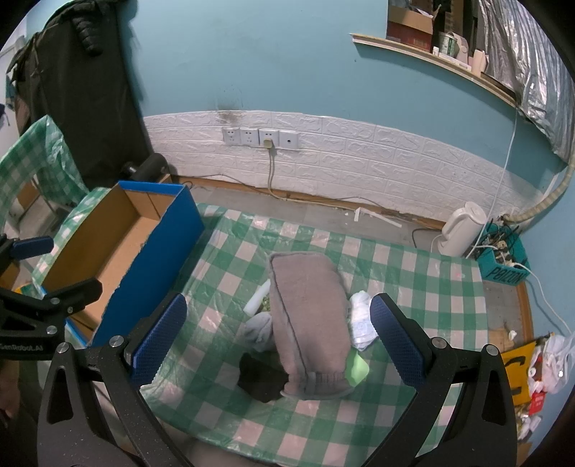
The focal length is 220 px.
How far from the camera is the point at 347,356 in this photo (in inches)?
8.97

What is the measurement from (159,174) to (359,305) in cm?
110.5

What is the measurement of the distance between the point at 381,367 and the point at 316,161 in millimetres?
774

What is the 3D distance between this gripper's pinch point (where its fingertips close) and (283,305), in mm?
152

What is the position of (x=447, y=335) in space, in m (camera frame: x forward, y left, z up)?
(0.270, -0.295, -0.179)

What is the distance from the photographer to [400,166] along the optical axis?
74.6 centimetres

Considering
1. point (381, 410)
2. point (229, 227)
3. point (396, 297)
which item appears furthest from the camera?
point (229, 227)

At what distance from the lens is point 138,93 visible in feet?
2.567

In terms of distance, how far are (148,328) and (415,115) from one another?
0.852 metres

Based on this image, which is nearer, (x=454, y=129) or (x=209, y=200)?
(x=454, y=129)

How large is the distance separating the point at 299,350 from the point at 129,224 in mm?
474

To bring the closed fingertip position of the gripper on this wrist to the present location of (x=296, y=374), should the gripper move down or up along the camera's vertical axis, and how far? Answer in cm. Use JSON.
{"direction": "down", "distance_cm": 13.0}

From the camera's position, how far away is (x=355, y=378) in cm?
25.7

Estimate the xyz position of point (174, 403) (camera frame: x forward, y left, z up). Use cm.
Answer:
(21.8, 14.7, -24.0)

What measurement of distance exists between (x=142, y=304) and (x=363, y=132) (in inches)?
32.20

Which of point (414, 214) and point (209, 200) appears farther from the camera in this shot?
point (209, 200)

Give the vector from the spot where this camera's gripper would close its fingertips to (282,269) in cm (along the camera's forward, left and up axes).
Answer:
(16.4, -0.5, -1.3)

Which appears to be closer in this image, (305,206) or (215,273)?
(215,273)

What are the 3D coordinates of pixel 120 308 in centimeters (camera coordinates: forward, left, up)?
(23.0, 21.1, -10.2)

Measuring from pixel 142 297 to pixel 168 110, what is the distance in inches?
36.66

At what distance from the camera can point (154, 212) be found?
17.54 inches

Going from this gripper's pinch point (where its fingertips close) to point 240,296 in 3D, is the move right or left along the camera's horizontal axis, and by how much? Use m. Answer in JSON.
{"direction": "left", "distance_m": 0.062}

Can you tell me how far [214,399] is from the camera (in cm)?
23.2

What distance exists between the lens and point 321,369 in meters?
0.217

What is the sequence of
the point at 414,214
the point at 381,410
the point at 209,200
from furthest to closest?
1. the point at 209,200
2. the point at 414,214
3. the point at 381,410

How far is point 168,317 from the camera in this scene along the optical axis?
0.276 ft

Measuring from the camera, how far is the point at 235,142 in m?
0.894
